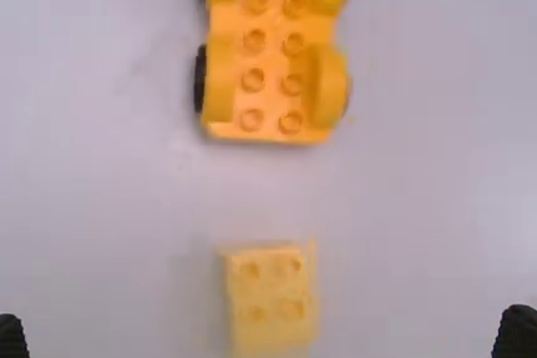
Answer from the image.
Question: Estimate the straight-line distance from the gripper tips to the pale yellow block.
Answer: From the fingertips, the distance to the pale yellow block comes to 4 inches.

